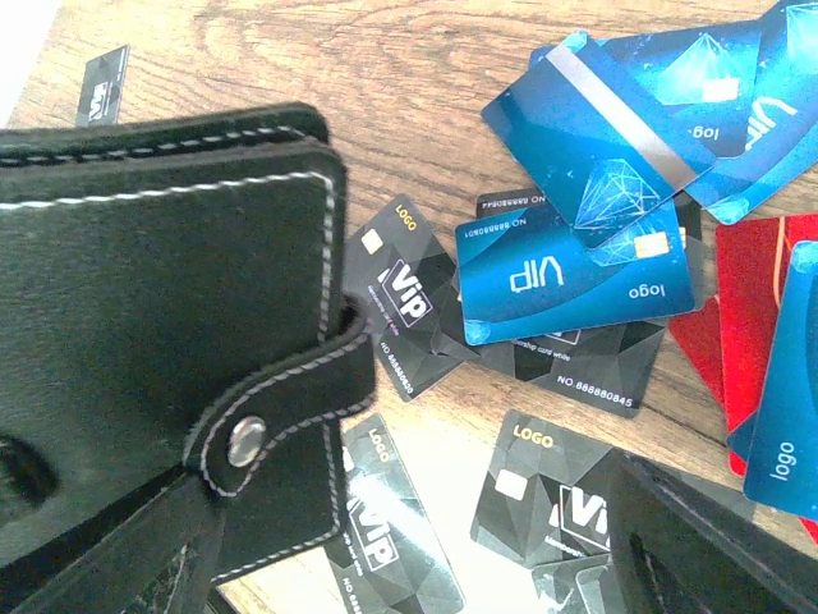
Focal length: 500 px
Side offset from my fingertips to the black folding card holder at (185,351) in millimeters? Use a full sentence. The horizontal offset in the image from the tool tip to the black folding card holder at (185,351) is 33 millimeters to the left.
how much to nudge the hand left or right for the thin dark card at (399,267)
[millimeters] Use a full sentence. The lateral offset of the thin dark card at (399,267) from the gripper fingertips is 7 millimeters to the left.
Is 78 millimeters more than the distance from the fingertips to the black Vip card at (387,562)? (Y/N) N
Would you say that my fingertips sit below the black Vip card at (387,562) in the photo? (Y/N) N.
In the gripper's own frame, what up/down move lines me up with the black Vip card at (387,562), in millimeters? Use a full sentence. The up/down move of the end effector in its own frame that lines it up with the black Vip card at (387,562) is 115 millimeters down.
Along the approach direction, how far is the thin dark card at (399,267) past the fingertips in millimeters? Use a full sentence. To be level with the thin dark card at (399,267), the gripper must still advance 146 millimeters.
